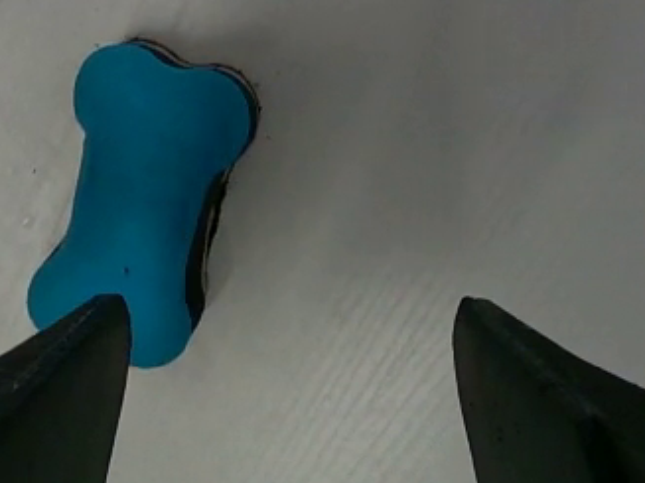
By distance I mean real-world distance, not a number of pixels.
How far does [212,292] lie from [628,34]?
0.376 ft

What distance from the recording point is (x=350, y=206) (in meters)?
0.19

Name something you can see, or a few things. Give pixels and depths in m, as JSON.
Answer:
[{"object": "blue eraser", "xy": [141, 200], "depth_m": 0.167}]

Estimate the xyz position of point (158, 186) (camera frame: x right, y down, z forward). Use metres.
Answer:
(-0.035, -0.012, 0.166)

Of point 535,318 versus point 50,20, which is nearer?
point 50,20

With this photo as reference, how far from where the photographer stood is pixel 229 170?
181 mm

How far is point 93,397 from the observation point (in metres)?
0.13

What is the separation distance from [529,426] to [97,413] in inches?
2.73

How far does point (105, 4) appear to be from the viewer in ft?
0.57

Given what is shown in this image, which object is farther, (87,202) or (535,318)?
(535,318)

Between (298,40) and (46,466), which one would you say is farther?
(298,40)

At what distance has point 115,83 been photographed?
16.0 cm

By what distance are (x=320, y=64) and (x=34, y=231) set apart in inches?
3.23

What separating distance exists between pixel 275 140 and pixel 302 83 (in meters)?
0.01

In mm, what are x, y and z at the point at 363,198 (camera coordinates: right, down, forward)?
(10, -11, 187)

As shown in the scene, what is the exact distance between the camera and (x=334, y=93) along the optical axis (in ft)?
0.59

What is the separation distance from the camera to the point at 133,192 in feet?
0.55

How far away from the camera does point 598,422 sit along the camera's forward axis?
0.286 ft
